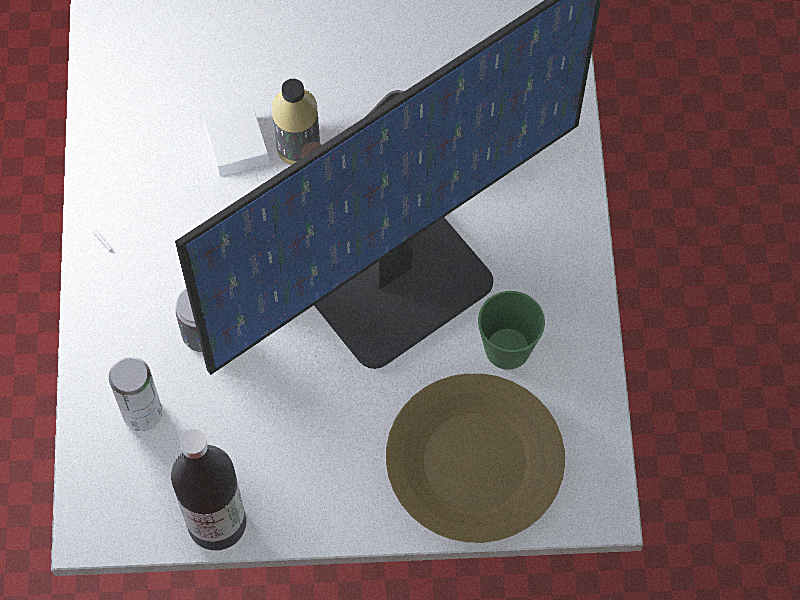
sensor-to-cup at 510,328 distance (meters)	2.45
sensor-to-monitor at 390,200 distance (meters)	2.23
sensor-to-bottle at 294,120 distance (meters)	2.46
sensor-to-can at 135,393 distance (meters)	2.28
sensor-to-point 512,330 distance (meters)	2.45
sensor-to-point 455,90 distance (meters)	2.11
sensor-to-point 198,350 distance (meters)	2.43
